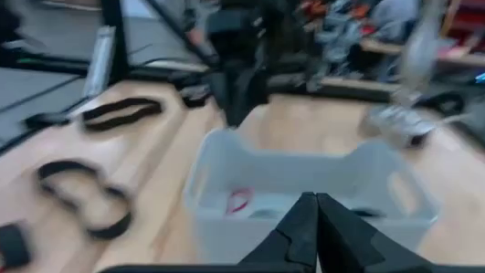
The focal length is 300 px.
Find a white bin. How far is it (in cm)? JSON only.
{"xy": [280, 174], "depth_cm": 32.0}
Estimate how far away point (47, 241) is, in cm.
24.4
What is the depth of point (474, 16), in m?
2.949
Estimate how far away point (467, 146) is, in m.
0.510
